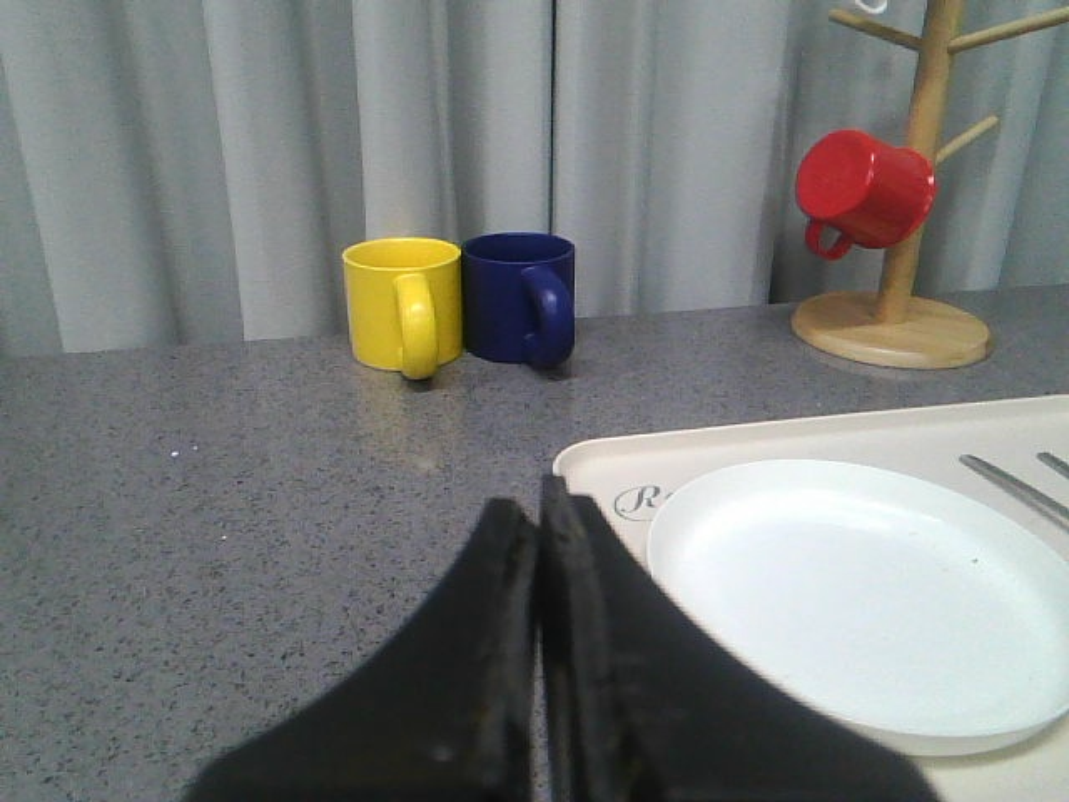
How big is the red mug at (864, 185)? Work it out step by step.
Physical size ~ 8.7 cm
Endpoints: (852, 130), (879, 248)
Size in pixels = sqrt((879 - 852)**2 + (248 - 130)**2) = 121 px
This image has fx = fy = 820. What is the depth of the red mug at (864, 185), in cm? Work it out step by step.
Depth = focal length * physical size / size in pixels = 820 * 8.7 / 121 = 59.0 cm
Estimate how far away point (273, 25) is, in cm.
59.8
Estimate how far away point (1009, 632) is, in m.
0.353
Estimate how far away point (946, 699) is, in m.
0.320
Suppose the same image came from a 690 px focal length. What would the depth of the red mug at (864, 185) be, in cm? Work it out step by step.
Depth = focal length * physical size / size in pixels = 690 * 8.7 / 121 = 49.6 cm
